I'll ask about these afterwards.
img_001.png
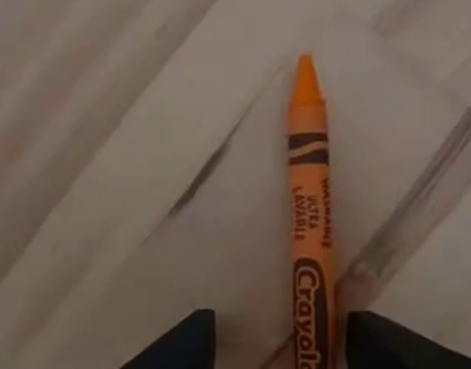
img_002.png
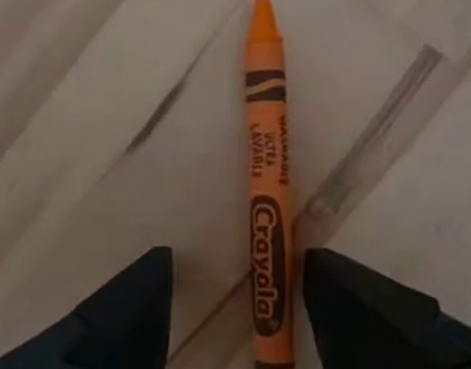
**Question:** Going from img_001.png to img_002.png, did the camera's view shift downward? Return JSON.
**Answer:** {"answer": "yes"}

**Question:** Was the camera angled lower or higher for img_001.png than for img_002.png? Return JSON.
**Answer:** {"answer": "higher"}

